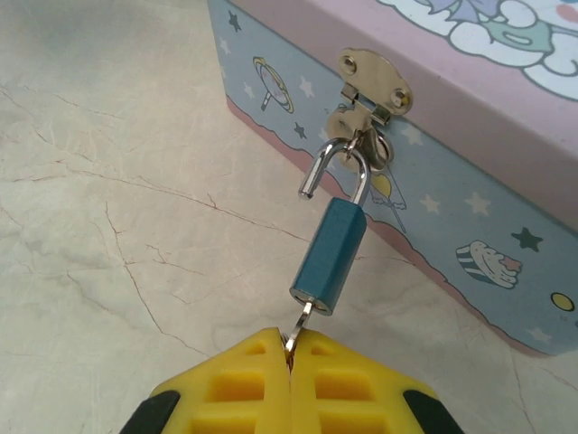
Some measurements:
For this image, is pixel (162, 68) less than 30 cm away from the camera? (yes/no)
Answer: Yes.
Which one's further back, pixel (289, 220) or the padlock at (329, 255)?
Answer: Pixel (289, 220).
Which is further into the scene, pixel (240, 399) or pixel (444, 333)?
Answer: Pixel (444, 333).
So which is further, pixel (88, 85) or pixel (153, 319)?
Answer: Pixel (88, 85).
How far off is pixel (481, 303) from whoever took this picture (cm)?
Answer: 11 cm.
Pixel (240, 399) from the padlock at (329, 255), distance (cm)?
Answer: 4 cm.
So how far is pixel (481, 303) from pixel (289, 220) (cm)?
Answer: 7 cm.
